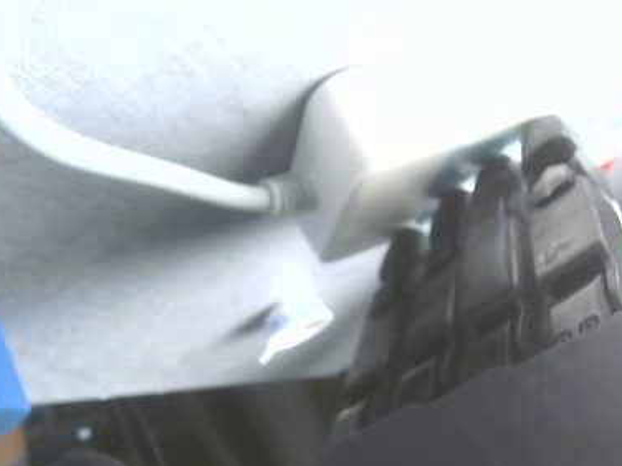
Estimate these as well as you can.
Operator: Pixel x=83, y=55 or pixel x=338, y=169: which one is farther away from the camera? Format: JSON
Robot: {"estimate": "pixel x=338, y=169"}
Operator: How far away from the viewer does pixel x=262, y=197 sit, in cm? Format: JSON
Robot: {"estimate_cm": 17.5}
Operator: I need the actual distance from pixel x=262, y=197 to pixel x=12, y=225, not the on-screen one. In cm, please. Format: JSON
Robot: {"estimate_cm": 6.7}
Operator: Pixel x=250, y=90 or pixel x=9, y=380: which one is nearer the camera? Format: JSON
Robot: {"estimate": "pixel x=250, y=90"}
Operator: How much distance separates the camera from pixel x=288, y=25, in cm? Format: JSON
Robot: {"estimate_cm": 13.9}
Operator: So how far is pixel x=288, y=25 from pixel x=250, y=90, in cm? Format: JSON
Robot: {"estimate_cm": 2.1}
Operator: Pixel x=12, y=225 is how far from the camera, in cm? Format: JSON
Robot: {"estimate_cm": 15.9}
